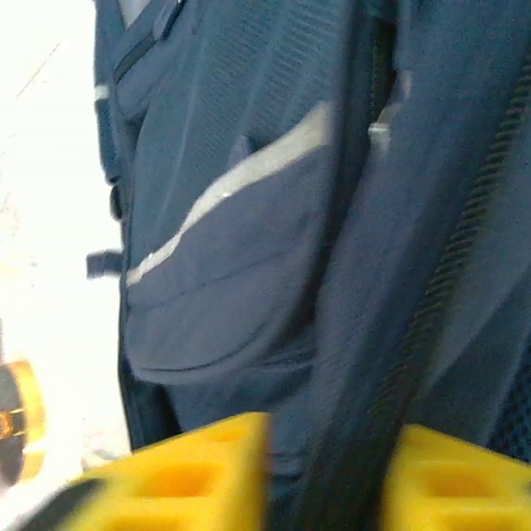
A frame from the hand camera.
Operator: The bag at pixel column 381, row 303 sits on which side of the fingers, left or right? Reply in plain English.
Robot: Right!
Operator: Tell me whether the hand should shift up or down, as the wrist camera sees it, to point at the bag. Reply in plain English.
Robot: Up, in the image.
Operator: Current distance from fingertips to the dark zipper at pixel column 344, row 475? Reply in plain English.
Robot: It measures 0.022 m.
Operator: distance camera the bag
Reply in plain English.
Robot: Roughly 0.075 m from the viewpoint.
